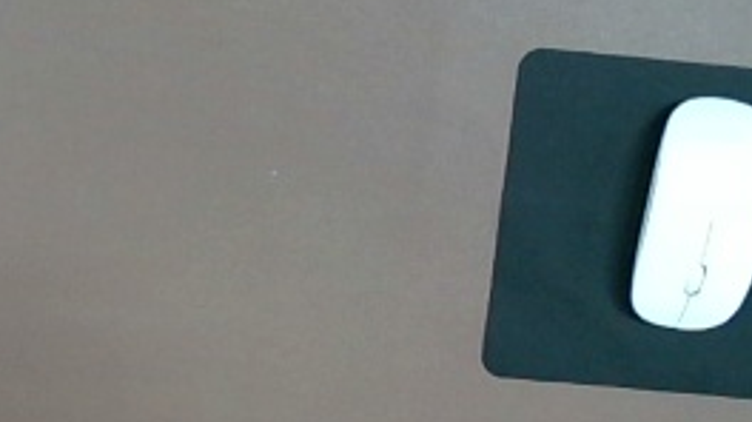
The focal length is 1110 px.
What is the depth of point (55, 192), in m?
0.55
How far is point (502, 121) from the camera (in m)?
0.54
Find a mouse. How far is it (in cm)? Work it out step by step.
Position in the image: (702, 212)
Opposite edges: (684, 329), (730, 99)
Span in pixels = √((730 - 684)² + (329 - 99)²) = 235 px
Physical span ≈ 11.1 cm
Depth = focal length · physical span / span in pixels = 1110 · 11.1 / 235 = 52.4 cm
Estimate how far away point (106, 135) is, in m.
0.54
